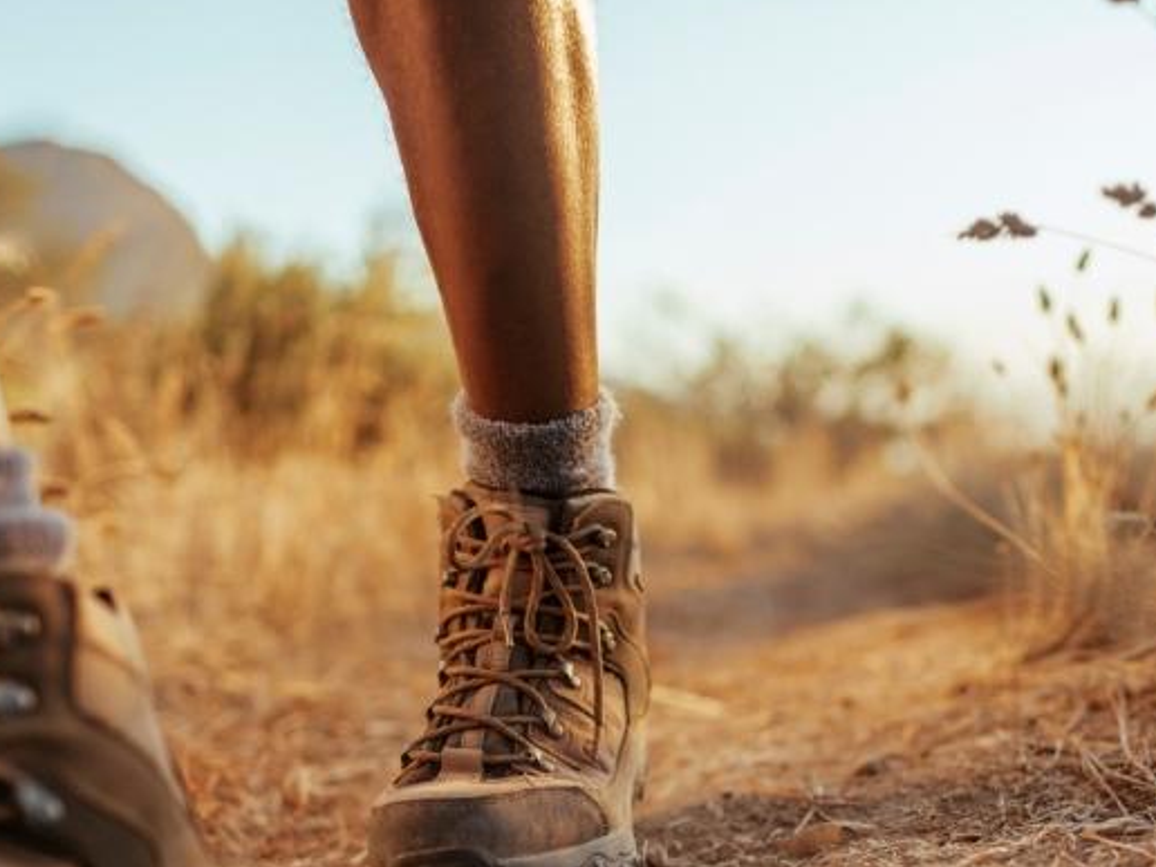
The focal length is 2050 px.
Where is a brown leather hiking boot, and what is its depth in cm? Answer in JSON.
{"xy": [525, 711], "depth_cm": 93.8}
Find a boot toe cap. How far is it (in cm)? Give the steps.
Position in the image: (487, 823)
Opposite edges: (373, 827), (606, 816)
Span in pixels = sqrt((606 - 373)^2 + (827 - 816)^2) = 233 px
Real span ≈ 10.1 cm
Distance from the camera = focal length * real span / span in pixels = 2050 * 10.1 / 233 = 88.9 cm
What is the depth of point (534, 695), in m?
0.937
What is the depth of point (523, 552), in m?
0.951
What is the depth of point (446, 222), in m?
0.914
